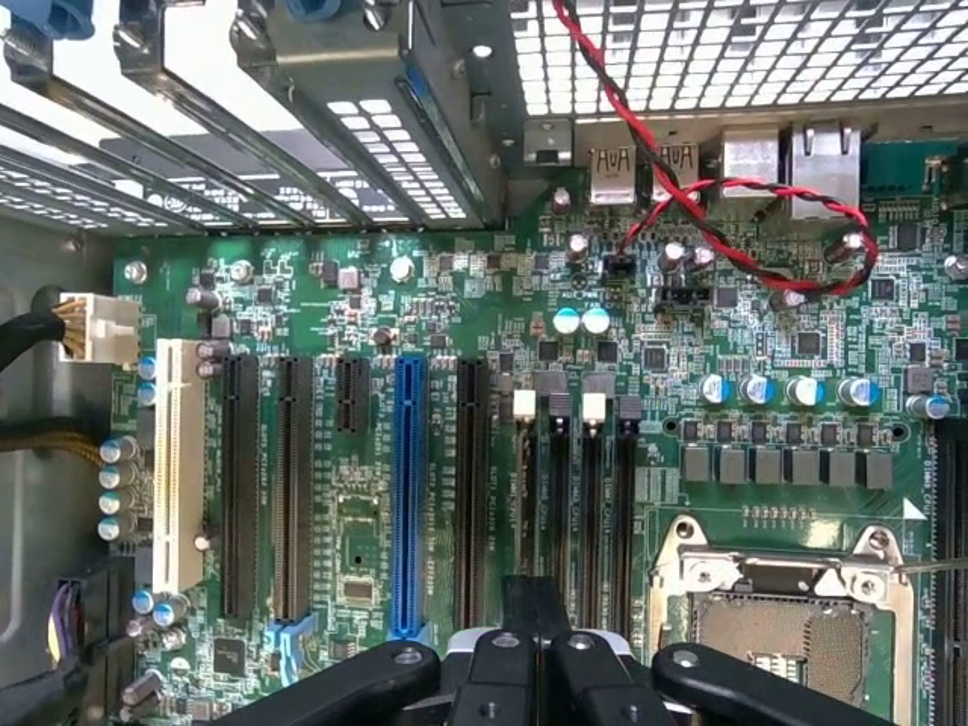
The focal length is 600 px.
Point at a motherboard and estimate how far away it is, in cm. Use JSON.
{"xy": [378, 424], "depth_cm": 20.4}
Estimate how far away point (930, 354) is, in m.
0.177
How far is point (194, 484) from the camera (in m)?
0.207
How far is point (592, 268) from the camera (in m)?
0.193
